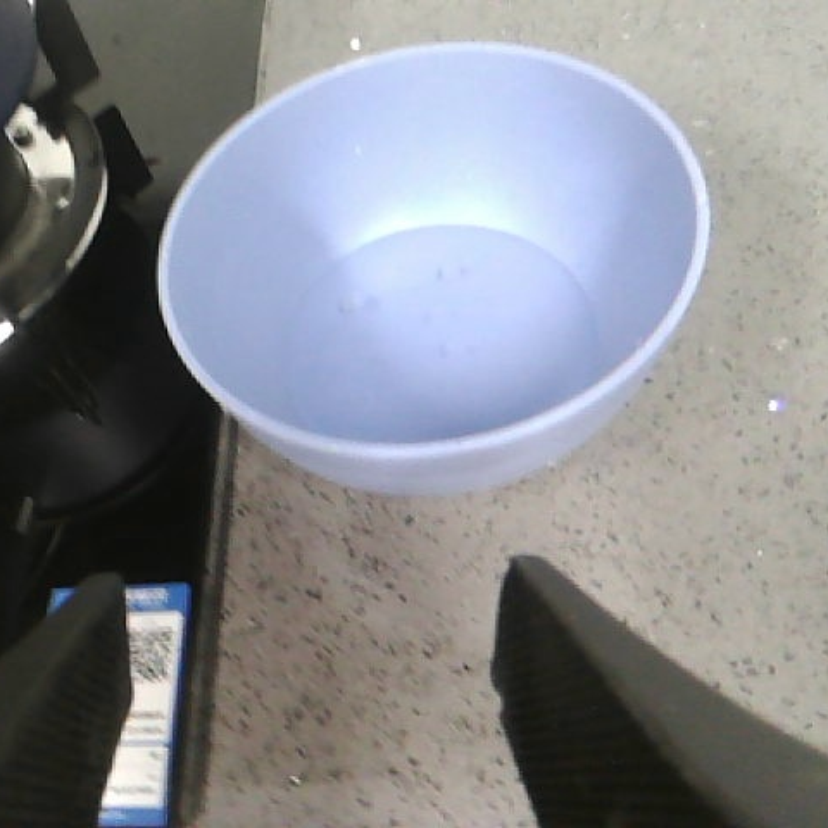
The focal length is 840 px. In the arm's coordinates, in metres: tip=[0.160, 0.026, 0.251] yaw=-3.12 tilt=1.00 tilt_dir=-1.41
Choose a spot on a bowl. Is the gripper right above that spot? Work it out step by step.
Bowl: pixel (433, 259)
Where the gripper would land: (436, 803)
Gap right in the image ≈ 0.021 m
Gap up in the image ≈ 0.178 m
Image right, in the arm's axes = (cos(yaw), sin(yaw)) = (cos(-3.12), sin(-3.12)) = (-1.000, -0.022)
Image up, in the arm's axes = (-sin(yaw), cos(yaw)) = (0.022, -1.000)
Move = gap right × image right + gap up × image up = 0.021 × (-1.000, -0.022) + 0.178 × (0.022, -1.000) = (-0.017, -0.178) m
Goal = tip + move = (0.160, 0.026) + (-0.017, -0.178) = (0.143, -0.152) m
Distance to move = √((-0.017)² + (-0.178)²) = 0.179 m
Lined up (within 0.02 m)? 0.179 ≥ 0.02, so no
